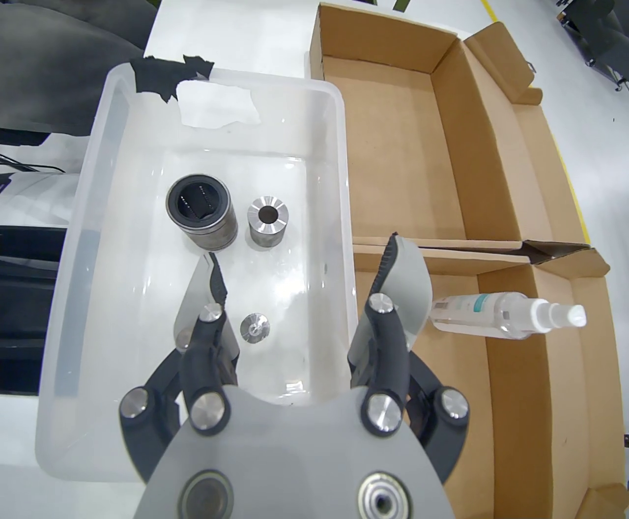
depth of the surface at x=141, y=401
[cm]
Roughly 6.8 centimetres.

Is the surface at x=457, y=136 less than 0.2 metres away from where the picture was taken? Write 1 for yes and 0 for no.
0

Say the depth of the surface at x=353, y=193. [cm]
Approximately 29.6 centimetres.

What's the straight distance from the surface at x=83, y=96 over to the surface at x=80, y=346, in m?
My estimate is 0.444 metres.

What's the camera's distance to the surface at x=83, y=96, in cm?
About 36.3 centimetres from the camera.

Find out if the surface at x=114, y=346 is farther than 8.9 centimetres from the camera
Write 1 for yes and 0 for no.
1

